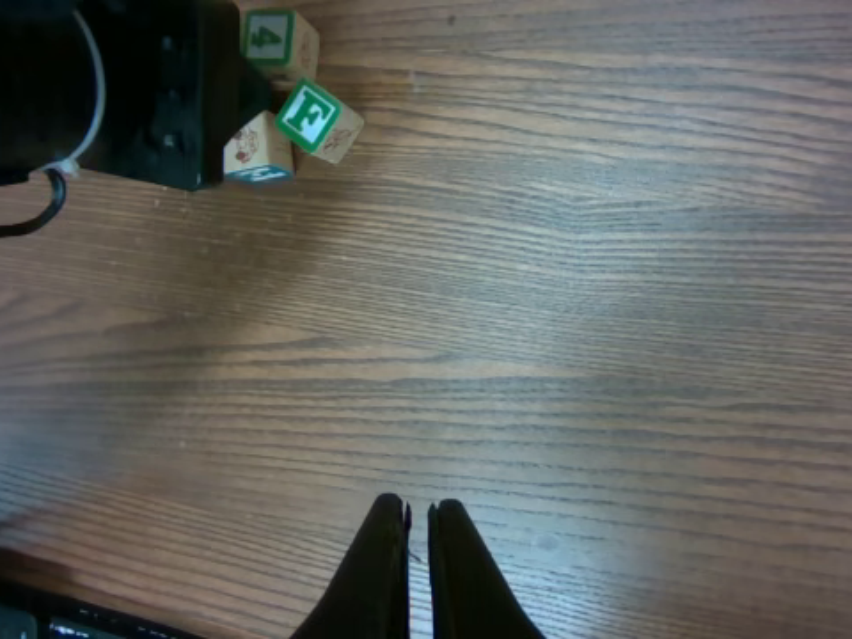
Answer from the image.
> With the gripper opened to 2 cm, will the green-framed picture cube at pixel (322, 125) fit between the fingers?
no
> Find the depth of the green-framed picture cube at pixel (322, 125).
The green-framed picture cube at pixel (322, 125) sits about 29.7 cm away.
